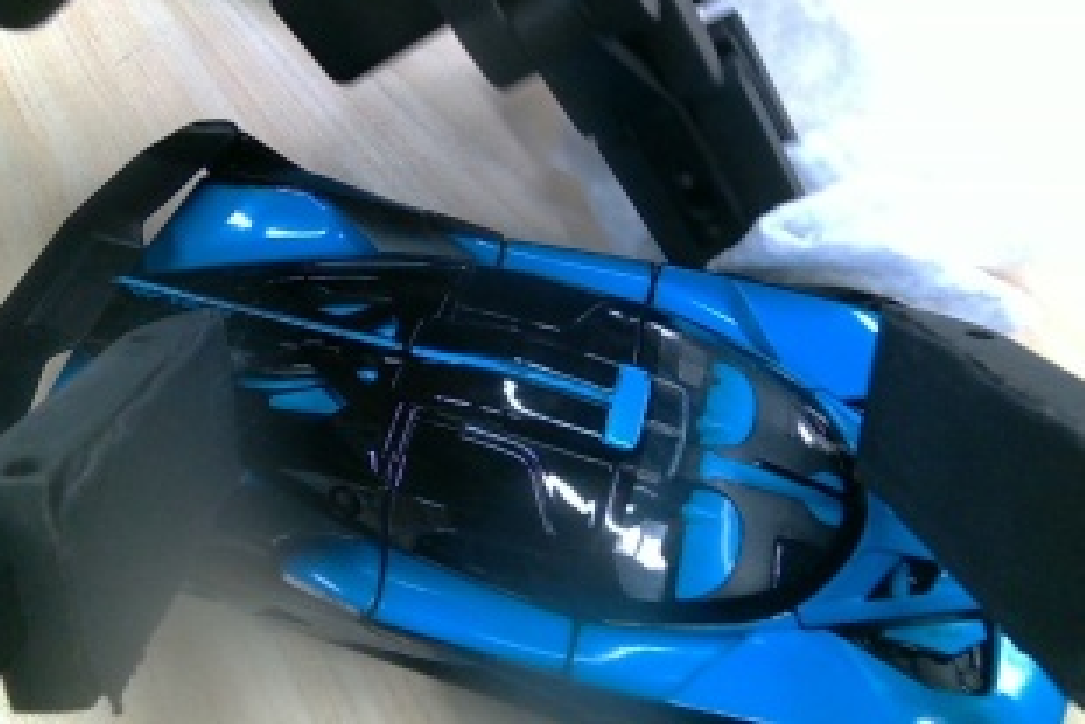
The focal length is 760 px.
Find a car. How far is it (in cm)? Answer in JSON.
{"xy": [551, 501], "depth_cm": 9.1}
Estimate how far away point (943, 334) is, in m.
0.078
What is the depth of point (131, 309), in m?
0.112
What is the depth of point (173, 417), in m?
0.072
